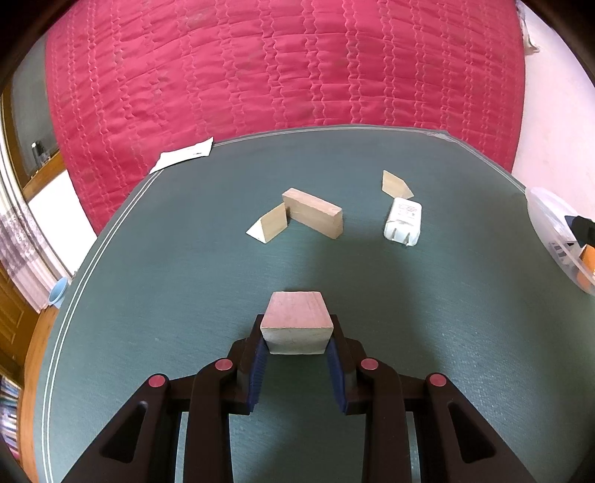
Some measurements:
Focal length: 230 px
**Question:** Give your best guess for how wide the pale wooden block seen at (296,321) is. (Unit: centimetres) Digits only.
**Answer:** 3.2

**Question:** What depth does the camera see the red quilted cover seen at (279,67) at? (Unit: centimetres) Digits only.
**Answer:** 39.6

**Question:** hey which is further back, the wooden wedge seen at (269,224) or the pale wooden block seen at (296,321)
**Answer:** wooden wedge

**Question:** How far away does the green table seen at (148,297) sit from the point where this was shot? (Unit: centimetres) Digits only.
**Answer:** 16.9

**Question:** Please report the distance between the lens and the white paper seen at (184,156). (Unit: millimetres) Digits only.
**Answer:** 417

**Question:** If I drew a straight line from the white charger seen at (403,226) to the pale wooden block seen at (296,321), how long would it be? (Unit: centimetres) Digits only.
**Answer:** 12.8

